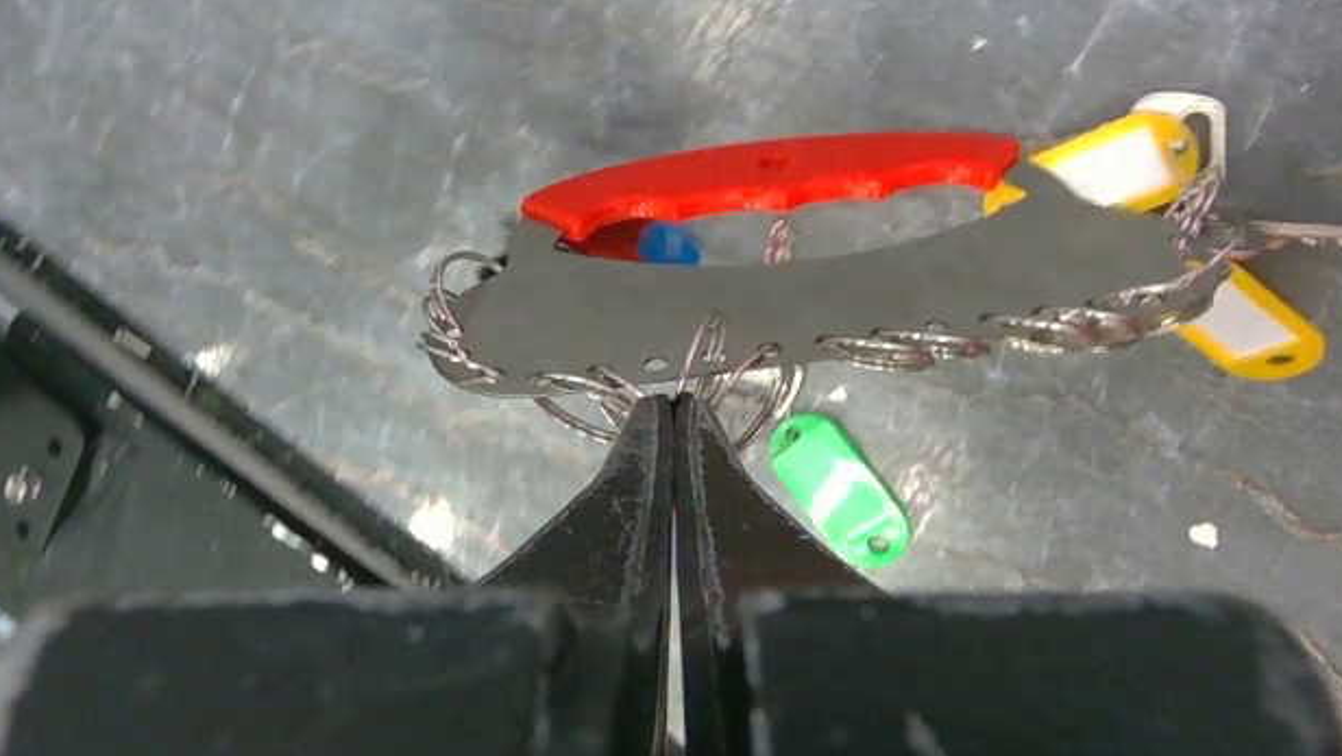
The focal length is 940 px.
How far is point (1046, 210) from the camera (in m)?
0.183
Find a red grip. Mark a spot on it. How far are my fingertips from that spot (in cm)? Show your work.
Where the fingertips would meet: at (673, 420), depth ≈ 14.9 cm
Red grip: at (763, 175), depth ≈ 20.7 cm
Ahead = object depth - fingertip depth = 20.7 - 14.9 = 5.8 cm
Right of the fingertips ≈ 1.9 cm
Down from the fingertips ≈ -4.7 cm
Total distance = √(ahead² + right² + down²) = √(5.8² + 1.9² + (-4.7)²) = 7.7 cm
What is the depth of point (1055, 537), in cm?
24.7
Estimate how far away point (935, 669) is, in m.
0.032
